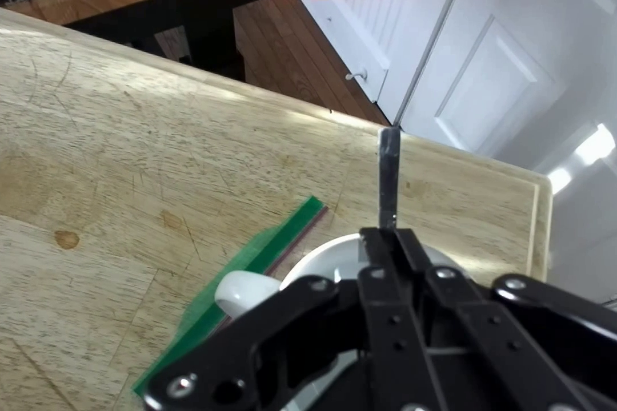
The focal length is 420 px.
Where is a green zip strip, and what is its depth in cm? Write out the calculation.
Location: (266, 247)
Edge pixels: (133, 389), (313, 197)
Size in pixels = √((313 - 133)² + (389 - 197)²) = 263 px
Real size ≈ 16.5 cm
Distance = focal length × real size / size in pixels = 420 × 16.5 / 263 = 26.3 cm
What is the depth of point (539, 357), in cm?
8.4
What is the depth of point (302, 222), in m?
0.296
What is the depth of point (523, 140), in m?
1.028
